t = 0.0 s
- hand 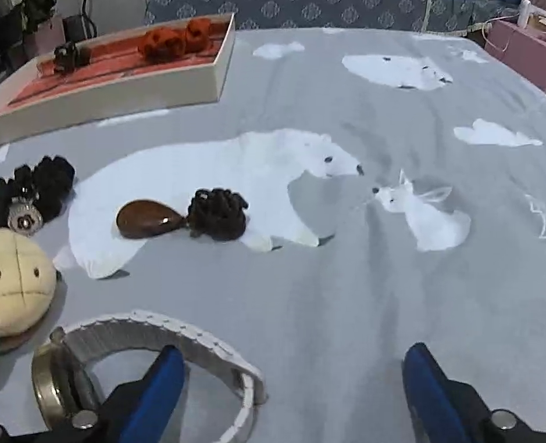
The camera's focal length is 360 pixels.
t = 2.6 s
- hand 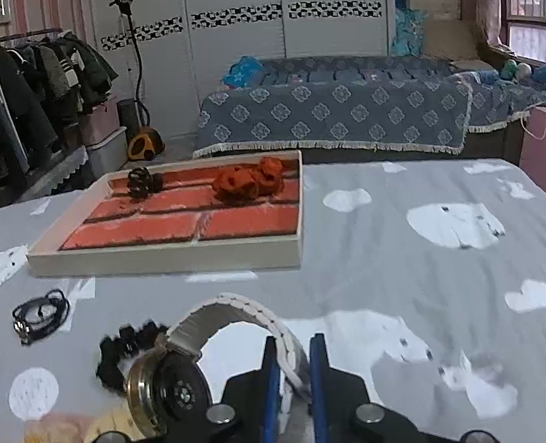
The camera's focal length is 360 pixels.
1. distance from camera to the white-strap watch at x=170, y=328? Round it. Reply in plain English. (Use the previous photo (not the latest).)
The camera sees the white-strap watch at x=170, y=328 at a depth of 5 inches.
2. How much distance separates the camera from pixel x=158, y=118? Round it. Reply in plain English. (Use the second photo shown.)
Seen from the camera, pixel x=158, y=118 lies at a depth of 139 inches.
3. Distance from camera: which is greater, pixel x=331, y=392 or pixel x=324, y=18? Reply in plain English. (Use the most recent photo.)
Between pixel x=331, y=392 and pixel x=324, y=18, the object deeper in the scene is pixel x=324, y=18.
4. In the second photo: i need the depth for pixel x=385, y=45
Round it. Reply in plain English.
The z-distance from the camera to pixel x=385, y=45 is 124 inches.
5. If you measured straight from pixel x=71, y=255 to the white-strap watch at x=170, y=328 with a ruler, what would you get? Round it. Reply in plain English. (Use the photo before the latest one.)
A straight line from pixel x=71, y=255 to the white-strap watch at x=170, y=328 would be 4 inches long.
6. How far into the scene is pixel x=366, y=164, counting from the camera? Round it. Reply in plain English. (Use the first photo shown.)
The z-distance from the camera to pixel x=366, y=164 is 8 inches.
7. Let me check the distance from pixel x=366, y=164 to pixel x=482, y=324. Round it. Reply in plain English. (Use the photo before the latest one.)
The distance of pixel x=366, y=164 from pixel x=482, y=324 is about 5 inches.
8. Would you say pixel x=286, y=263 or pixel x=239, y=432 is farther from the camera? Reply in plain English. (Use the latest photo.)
Seen from the camera, of pixel x=286, y=263 and pixel x=239, y=432 the further one is pixel x=286, y=263.
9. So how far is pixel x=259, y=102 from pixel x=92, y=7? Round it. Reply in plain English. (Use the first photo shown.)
Taking depth into account, pixel x=259, y=102 and pixel x=92, y=7 are 144 inches apart.
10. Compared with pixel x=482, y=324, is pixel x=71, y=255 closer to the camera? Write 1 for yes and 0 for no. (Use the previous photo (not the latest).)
0
